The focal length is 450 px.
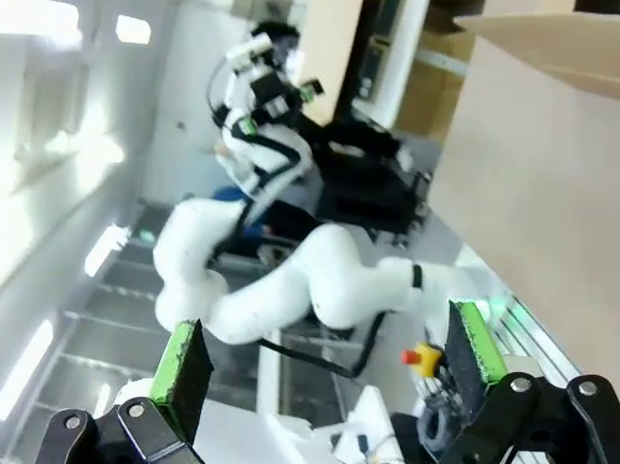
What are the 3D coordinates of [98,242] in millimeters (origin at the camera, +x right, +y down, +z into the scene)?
(-2186, 122, 4327)

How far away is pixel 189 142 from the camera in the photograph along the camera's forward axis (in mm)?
5666

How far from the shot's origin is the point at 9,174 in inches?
86.28

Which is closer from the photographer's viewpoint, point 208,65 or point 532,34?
point 532,34

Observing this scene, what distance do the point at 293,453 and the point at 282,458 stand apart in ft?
0.095

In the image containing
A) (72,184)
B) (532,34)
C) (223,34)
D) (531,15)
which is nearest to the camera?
(531,15)

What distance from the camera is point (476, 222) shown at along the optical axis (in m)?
0.789

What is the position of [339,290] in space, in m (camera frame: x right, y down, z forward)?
(0.054, 0.108, 0.818)

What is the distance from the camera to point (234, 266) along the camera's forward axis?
16.988 ft

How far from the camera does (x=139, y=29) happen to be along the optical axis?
3.859 metres

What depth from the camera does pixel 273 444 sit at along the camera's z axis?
101.7cm

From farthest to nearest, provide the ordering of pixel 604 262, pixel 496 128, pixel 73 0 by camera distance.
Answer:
pixel 73 0
pixel 496 128
pixel 604 262

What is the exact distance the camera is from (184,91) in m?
5.431

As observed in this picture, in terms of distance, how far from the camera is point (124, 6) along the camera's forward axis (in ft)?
10.850

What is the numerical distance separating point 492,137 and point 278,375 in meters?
2.425

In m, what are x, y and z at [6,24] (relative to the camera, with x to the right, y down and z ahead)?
(-1.530, -1.034, 1.731)

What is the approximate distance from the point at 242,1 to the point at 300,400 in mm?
4633

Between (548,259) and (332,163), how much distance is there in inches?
97.25

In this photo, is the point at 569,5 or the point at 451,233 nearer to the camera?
the point at 569,5

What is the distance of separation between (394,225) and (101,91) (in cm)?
259.0

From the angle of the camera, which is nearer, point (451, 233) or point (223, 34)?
point (451, 233)

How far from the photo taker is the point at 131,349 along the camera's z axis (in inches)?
139.85

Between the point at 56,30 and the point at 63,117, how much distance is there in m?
0.683
